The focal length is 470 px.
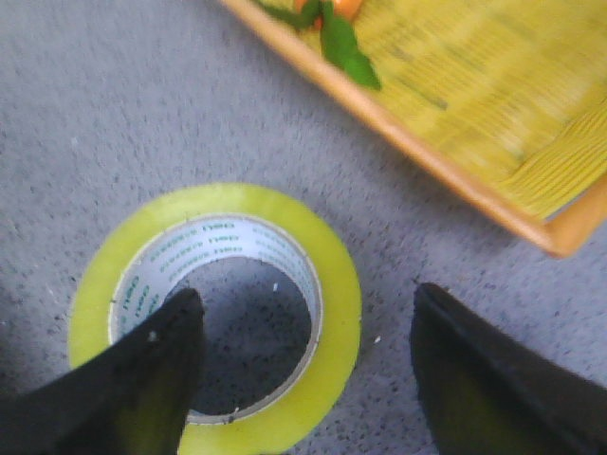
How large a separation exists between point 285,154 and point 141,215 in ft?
0.297

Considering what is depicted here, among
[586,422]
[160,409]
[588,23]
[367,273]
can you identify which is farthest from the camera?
[588,23]

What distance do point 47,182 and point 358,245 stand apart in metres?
0.168

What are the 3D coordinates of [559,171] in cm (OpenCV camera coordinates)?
(11.3, -1.7, 21.0)

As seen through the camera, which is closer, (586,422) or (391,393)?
(586,422)

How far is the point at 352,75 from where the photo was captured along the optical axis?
253mm

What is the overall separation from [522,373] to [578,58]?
10.51 inches

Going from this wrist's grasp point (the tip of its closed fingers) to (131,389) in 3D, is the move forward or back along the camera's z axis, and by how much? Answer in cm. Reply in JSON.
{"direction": "back", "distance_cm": 4.1}

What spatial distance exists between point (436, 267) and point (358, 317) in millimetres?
73

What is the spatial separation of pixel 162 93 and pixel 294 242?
14.1cm

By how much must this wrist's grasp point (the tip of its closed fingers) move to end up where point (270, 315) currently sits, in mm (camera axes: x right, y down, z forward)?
(-16, 18, 106)

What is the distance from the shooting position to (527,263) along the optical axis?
234 mm

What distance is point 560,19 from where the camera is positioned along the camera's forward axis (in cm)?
29.4

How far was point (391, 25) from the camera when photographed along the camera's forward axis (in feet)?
0.952

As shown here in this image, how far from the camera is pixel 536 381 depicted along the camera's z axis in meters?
0.073

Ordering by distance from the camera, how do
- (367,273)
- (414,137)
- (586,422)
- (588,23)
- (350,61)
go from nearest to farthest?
(586,422) < (414,137) < (367,273) < (350,61) < (588,23)

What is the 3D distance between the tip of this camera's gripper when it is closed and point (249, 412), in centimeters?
5.9

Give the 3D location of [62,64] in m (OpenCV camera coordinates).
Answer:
(-0.146, -0.087, 0.284)

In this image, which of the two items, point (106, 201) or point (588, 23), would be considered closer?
point (106, 201)

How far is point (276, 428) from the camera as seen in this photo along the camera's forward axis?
0.157 meters

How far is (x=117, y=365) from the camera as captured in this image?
0.072m

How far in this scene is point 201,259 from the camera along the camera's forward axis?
22.7 centimetres

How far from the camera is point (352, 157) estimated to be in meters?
0.258

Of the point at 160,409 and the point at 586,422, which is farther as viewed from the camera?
the point at 160,409

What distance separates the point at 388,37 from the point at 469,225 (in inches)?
4.93

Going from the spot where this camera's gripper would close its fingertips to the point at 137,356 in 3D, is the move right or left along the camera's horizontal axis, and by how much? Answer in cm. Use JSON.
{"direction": "left", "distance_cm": 2.7}

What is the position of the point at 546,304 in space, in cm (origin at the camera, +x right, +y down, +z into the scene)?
(11.6, 4.6, 22.6)
